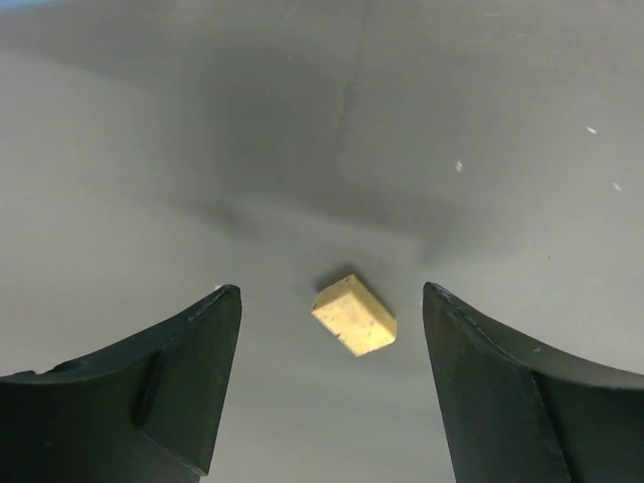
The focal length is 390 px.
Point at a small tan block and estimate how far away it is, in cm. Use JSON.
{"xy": [347, 309], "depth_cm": 16.0}
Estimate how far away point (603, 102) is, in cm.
11.4
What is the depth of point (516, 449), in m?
0.072
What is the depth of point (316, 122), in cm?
13.1
